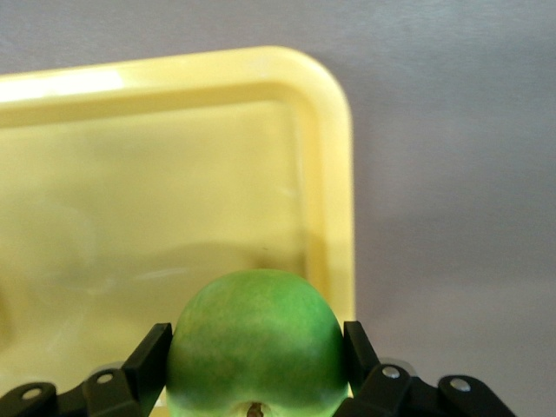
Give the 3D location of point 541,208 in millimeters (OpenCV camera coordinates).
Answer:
(159, -1, 203)

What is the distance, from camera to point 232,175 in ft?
0.63

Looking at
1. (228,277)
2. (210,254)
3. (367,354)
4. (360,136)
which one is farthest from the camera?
(210,254)

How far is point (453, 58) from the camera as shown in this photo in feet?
0.56

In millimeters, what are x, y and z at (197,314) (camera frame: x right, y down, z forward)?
(-34, 44, 140)

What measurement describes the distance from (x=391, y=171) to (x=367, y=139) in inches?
0.96

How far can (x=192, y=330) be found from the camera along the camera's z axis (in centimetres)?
13.5

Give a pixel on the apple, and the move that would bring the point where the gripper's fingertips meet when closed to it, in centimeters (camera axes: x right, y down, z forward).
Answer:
(254, 343), offset (0.1, -0.8, -3.5)

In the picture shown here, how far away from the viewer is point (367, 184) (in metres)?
0.20

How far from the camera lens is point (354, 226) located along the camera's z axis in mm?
206

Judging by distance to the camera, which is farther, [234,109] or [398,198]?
[398,198]

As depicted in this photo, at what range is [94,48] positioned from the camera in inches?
6.76

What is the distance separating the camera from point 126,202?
0.20 m

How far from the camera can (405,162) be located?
0.630ft

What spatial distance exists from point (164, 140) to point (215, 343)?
0.11 m

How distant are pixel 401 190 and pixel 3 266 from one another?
256 mm

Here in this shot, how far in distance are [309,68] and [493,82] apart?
106 mm

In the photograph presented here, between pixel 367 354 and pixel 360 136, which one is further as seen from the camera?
pixel 360 136
